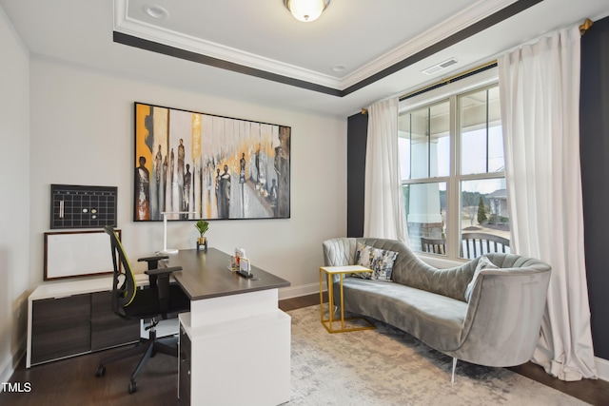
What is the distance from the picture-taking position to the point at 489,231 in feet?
10.4

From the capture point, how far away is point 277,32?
276 centimetres

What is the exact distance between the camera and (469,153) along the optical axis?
3305 mm

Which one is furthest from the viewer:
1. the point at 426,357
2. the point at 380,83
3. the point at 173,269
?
the point at 380,83

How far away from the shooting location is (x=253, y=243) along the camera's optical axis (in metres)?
3.94

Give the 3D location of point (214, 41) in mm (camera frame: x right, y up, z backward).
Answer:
(-851, 1530, -2904)

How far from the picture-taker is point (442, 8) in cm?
243

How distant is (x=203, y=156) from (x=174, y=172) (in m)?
0.37

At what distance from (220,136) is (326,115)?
1.72m

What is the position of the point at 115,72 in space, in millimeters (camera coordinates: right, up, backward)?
(-1913, 1320, -3109)

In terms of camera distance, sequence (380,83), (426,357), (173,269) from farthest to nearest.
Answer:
(380,83) → (426,357) → (173,269)

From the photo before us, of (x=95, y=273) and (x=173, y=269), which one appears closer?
(x=173, y=269)

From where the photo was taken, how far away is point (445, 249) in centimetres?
350

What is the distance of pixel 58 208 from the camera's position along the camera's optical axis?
9.28 ft

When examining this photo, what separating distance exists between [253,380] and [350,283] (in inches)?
66.4

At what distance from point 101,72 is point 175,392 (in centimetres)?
299

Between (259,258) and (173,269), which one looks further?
(259,258)

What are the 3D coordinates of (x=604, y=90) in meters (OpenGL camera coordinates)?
(2.23, 0.83, -2.28)

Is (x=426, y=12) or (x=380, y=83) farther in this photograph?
(x=380, y=83)

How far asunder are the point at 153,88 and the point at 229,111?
2.80 ft

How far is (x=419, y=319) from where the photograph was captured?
8.27ft

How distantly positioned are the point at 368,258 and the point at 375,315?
0.80 m

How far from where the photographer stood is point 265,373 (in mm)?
1883
